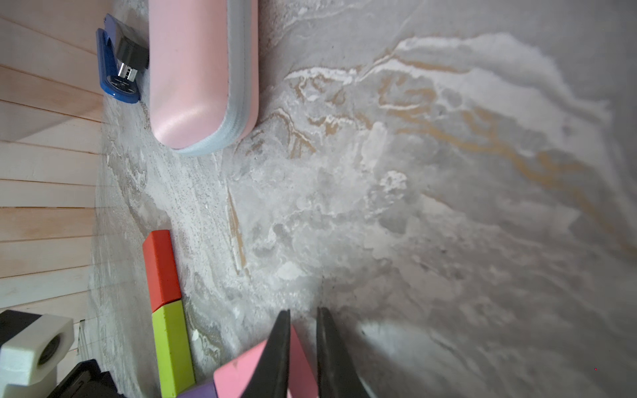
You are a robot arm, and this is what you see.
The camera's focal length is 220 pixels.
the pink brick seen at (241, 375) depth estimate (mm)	110
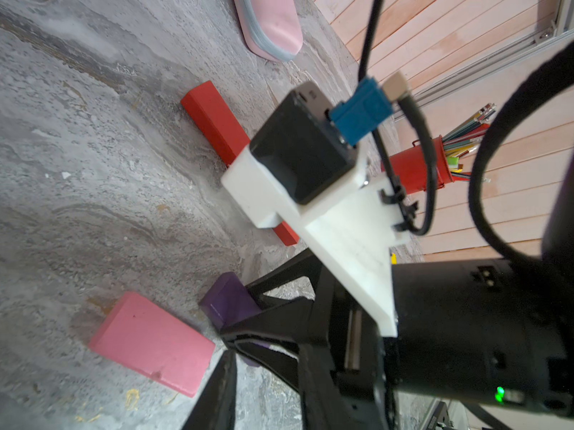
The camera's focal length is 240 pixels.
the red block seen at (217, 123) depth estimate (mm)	185
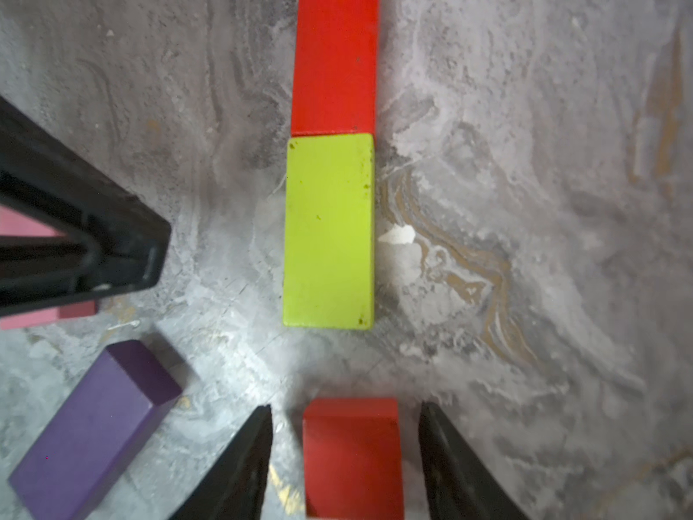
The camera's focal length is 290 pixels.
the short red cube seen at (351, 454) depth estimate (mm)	88
